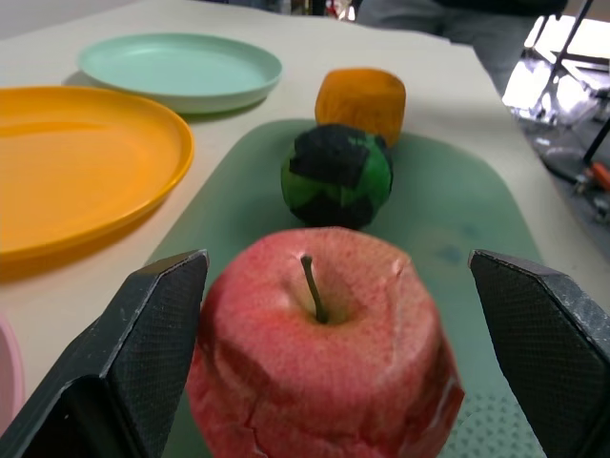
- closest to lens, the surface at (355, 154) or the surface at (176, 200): surface at (355, 154)
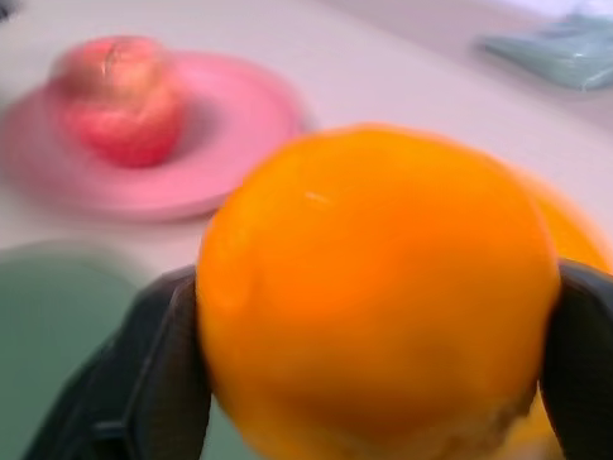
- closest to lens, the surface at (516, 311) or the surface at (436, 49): surface at (516, 311)
